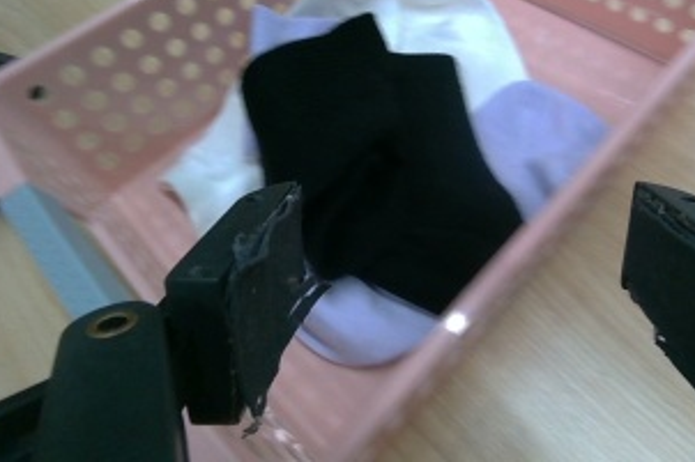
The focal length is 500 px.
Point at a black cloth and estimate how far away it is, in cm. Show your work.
Pixel: (357, 116)
Endpoints: (324, 37), (442, 309)
Size in the image = sqrt((442 - 324)^2 + (309 - 37)^2) = 296 px
Physical size ≈ 13.5 cm
Distance from the camera = focal length * physical size / size in the image = 500 * 13.5 / 296 = 22.8 cm
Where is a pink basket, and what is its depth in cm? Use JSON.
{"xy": [81, 120], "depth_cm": 23.2}
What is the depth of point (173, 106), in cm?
26.3
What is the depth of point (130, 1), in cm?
22.4
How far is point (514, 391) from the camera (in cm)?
19.7
